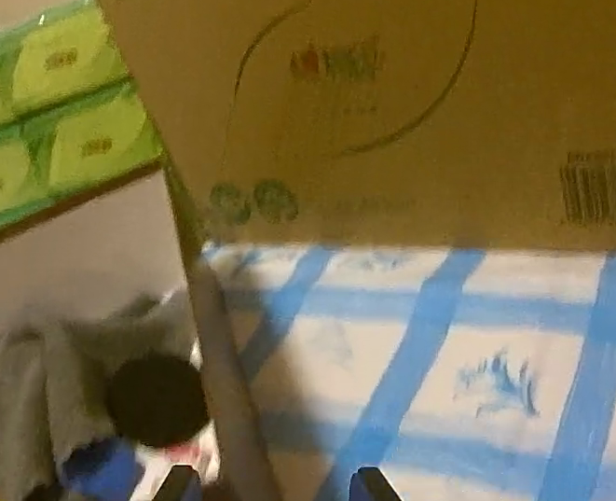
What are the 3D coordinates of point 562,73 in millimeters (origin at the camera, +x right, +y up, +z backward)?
(150, 106, -385)

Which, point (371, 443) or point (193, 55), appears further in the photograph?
point (193, 55)

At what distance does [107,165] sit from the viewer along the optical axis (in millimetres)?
619

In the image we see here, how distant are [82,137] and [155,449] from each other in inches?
12.55

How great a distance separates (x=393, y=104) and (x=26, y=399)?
31.0cm

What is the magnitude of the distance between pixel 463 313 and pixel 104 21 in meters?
0.359

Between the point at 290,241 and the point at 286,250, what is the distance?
1.1 cm

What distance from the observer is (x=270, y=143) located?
0.526 m

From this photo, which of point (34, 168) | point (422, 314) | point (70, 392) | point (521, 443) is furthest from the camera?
point (34, 168)

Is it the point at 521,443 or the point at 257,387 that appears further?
the point at 257,387

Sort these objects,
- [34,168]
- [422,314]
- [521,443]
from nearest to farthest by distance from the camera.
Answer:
[521,443], [422,314], [34,168]

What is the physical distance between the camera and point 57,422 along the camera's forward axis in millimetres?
398

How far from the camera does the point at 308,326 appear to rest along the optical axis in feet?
1.589

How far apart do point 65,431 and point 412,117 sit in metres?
0.296

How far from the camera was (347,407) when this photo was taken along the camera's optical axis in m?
0.406

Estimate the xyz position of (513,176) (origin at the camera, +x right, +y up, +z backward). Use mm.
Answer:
(135, 50, -445)

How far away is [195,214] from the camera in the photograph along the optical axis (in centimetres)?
62.1

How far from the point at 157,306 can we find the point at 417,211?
22.4cm

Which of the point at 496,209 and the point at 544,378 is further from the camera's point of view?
the point at 496,209

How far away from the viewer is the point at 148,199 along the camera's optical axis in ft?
1.734

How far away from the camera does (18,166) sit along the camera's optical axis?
63.3cm

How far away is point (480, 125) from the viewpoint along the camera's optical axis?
43.3 cm

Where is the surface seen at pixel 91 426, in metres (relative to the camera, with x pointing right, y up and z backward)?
(-0.129, -0.104, -0.395)
